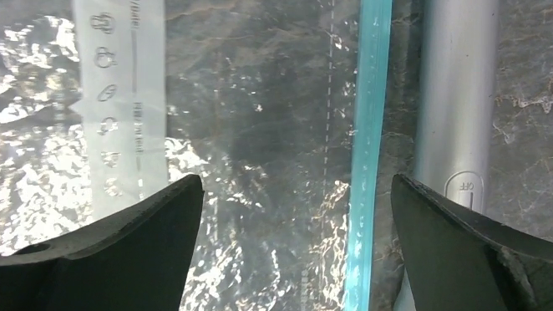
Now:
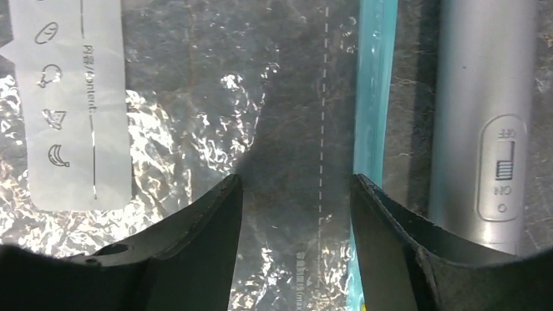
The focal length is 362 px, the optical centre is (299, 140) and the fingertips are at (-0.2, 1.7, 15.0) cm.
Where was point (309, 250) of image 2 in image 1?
[311, 269]
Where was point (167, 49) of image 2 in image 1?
[197, 106]
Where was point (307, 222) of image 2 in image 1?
[308, 246]
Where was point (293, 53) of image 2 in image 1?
[299, 110]
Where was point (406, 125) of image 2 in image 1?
[391, 169]
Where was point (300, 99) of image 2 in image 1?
[304, 147]
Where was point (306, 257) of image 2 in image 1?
[309, 274]
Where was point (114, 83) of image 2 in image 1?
[156, 132]
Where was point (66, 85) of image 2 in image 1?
[120, 133]
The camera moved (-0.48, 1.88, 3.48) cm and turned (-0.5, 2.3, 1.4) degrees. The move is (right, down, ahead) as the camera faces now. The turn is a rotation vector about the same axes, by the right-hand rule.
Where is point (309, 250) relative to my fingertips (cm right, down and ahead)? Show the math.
Match in image 1: (311, 269)
Lens distortion: small, but the parallax is too slight for a reliable depth
Depth: about 16.2 cm
Right of the camera = (x - centre x) * depth / focal length = (309 - 299) * 16.2 / 362 = 0.4 cm
Down from the camera = (y - centre y) * depth / focal length = (250 - 140) * 16.2 / 362 = 4.9 cm
From the fingertips = (right, down, depth) - fingertips = (0.4, 4.9, 16.2) - (-0.2, 1.7, 15.0) = (0.6, 3.2, 1.2) cm
Between the fingers? no
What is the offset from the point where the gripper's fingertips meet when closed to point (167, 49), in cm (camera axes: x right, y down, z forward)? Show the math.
Match in image 1: (197, 106)
Lens distortion: small
Without the rotation = (197, 106) rotated by (0.5, -2.3, -1.4) degrees = (180, 105)
Shift in y = 105 - 49 = 56 px
Pixels from centre = 105 - 140 = -35 px
Depth = (focal length * move down - pixels from centre * move ahead) / shift = (362 * 1.88 - (-35) * 3.48) / 56 = (680.56 - (-121.8)) / 56 = 802.36 / 56 = 14.3 cm
Right of the camera = (x - centre x) * depth / focal length = (167 - 299) * 14.3 / 362 = -5.2 cm
Down from the camera = (y - centre y) * depth / focal length = (49 - 140) * 14.3 / 362 = -3.6 cm
From the fingertips = (right, down, depth) - fingertips = (-5.2, -3.6, 14.3) - (-0.2, 1.7, 15.0) = (-5.0, -5.3, -0.7) cm
Between the fingers? no
